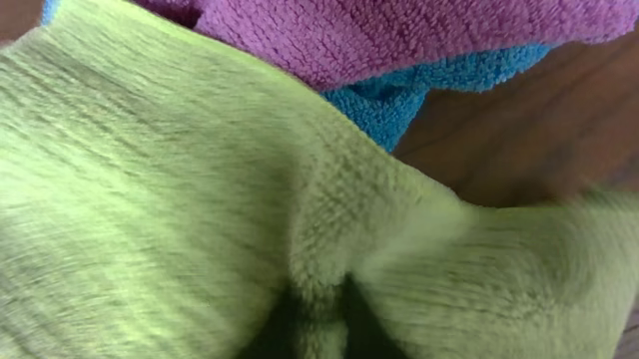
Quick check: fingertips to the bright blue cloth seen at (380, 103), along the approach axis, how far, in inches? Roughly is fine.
2 in or so.
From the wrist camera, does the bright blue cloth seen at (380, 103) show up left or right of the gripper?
For the bright blue cloth seen at (380, 103), it's right.
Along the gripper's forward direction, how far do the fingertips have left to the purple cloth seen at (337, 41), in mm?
Looks like 42 mm.
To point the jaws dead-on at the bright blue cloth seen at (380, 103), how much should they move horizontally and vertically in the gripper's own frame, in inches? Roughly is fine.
The alignment correction needed for the bright blue cloth seen at (380, 103) in the tool frame is 1 in right and 2 in up.
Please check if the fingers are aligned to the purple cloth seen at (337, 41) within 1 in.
Nope
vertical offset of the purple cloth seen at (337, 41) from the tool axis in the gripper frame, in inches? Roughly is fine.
In the gripper's own frame, the vertical correction needed to align with the purple cloth seen at (337, 41) is 3 in up.
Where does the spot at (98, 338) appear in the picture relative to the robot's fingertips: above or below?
The spot at (98, 338) appears below the robot's fingertips in the picture.
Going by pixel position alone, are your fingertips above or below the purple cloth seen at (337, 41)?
In the image, the fingertips are below the purple cloth seen at (337, 41).
